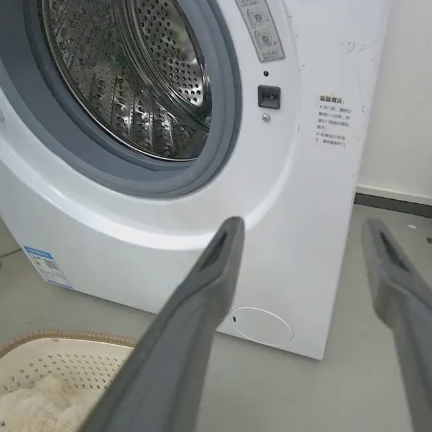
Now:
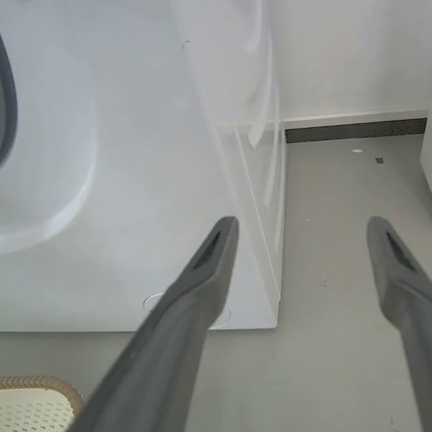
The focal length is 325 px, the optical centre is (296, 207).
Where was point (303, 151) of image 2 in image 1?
[365, 214]
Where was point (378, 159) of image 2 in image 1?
[429, 239]
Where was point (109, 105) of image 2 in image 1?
[291, 190]
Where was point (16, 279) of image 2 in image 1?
[152, 266]
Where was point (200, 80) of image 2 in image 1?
[353, 192]
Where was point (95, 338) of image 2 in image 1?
hidden
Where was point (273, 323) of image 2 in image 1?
[320, 356]
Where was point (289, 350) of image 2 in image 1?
[326, 381]
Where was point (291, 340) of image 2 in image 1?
[329, 373]
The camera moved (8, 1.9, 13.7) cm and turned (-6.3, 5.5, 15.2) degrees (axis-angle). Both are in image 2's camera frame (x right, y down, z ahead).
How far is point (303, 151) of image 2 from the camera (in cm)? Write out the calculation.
Match in image 1: (365, 214)
Lens distortion: small
Without the rotation = (365, 214) rotated by (6.3, -5.5, -15.2) degrees = (328, 165)
Disparity in x = 328 - 303 = 25 px
Pixels from centre = 328 - 296 = 32 px
Depth = (focal length * move right - pixels from centre * move ahead) / disparity = (325 * 8 - 32 * 13.7) / 25 = (2600 - 438.4) / 25 = 2161.6 / 25 = 86.5 cm
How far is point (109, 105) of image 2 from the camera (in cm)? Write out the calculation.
Match in image 1: (291, 190)
Lens distortion: small
Without the rotation = (291, 190) rotated by (6.3, -5.5, -15.2) degrees = (251, 160)
Disparity in x = 251 - 109 = 142 px
Pixels from centre = 251 - 296 = -45 px
Depth = (focal length * move right - pixels from centre * move ahead) / disparity = (325 * 8 - (-45) * 13.7) / 142 = (2600 - (-616.5)) / 142 = 3216.5 / 142 = 22.7 cm
